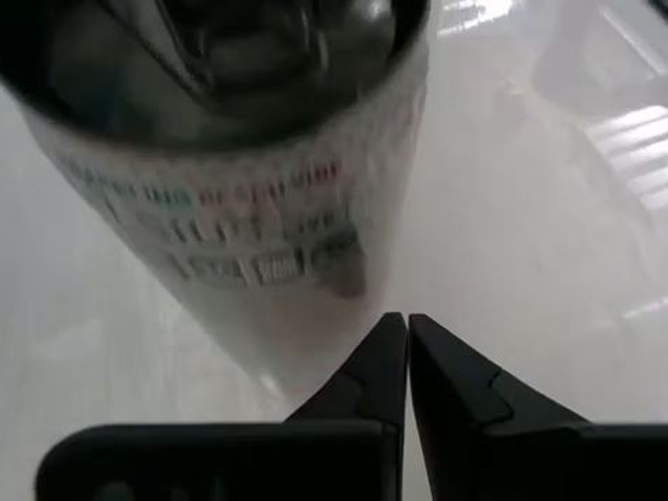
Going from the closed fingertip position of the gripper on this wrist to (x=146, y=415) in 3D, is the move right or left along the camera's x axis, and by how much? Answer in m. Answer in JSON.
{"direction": "left", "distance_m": 0.094}

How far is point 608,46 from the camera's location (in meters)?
0.30

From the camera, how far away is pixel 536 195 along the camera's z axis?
0.24 meters

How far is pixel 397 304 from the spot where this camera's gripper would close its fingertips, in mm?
109

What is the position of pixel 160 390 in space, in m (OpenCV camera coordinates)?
(-0.073, 0.059, 0.193)

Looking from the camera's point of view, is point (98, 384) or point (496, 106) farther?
point (496, 106)

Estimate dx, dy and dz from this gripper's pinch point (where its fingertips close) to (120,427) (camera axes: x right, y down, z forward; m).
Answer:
(-0.035, -0.006, -0.071)

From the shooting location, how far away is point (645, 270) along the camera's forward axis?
8.75 inches

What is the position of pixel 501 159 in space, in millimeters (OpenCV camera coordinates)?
(97, -52, 253)

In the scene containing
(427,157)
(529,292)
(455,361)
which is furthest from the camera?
(427,157)

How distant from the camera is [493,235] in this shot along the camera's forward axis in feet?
0.76

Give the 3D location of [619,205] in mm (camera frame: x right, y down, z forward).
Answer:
(159, -25, 239)

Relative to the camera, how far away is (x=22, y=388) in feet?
0.64

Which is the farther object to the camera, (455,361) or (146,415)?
(146,415)

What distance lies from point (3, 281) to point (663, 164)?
1.166 feet

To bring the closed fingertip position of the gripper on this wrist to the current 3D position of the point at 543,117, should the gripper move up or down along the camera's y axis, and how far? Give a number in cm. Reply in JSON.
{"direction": "up", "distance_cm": 10.2}

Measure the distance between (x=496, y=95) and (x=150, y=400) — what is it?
25.4 cm

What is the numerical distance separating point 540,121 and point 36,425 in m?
0.30

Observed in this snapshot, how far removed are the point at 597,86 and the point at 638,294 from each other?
0.14 meters

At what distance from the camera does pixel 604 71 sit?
28.7 cm

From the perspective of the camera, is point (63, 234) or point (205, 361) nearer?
point (205, 361)

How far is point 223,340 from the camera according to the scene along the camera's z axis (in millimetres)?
192

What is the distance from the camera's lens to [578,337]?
0.21 m

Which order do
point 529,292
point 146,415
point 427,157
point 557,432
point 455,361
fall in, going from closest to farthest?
point 557,432 → point 455,361 → point 146,415 → point 529,292 → point 427,157

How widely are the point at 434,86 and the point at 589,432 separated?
27.7 cm

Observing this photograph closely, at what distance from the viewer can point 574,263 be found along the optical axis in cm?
22.5

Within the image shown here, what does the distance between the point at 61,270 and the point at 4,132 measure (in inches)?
4.00
